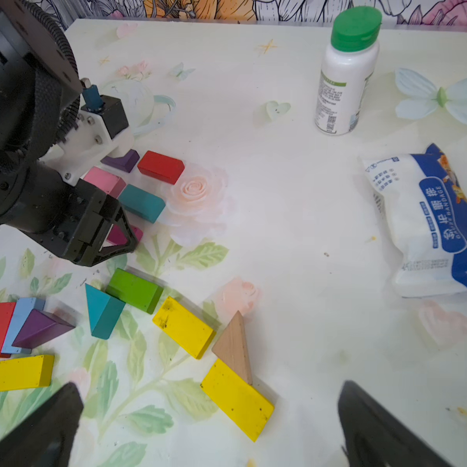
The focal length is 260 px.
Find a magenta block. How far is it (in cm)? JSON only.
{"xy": [45, 326], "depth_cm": 28.2}
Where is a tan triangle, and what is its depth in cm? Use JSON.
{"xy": [232, 351], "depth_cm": 22.4}
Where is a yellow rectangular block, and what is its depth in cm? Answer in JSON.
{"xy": [21, 373], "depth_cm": 27.9}
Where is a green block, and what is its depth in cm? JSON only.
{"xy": [136, 290], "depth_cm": 28.5}
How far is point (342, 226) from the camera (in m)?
0.273
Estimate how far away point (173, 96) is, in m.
0.426
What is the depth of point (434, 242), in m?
0.216
